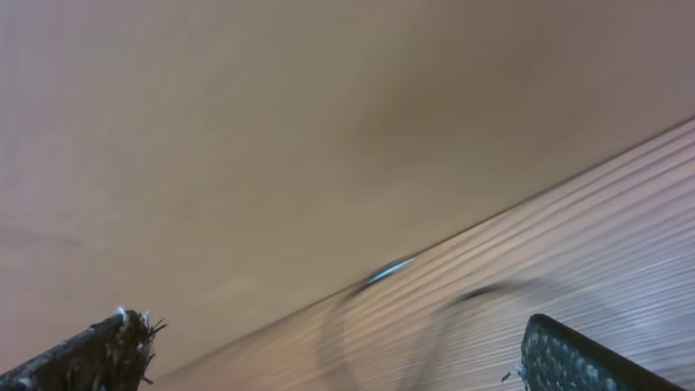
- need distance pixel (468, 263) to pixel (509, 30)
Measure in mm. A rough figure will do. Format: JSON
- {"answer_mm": 216}
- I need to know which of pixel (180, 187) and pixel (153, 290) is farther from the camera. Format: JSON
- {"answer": "pixel (153, 290)"}
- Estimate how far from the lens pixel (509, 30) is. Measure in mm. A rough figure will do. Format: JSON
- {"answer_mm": 189}
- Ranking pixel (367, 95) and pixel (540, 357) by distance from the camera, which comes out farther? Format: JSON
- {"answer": "pixel (367, 95)"}
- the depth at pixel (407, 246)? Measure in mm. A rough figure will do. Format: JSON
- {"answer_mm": 365}
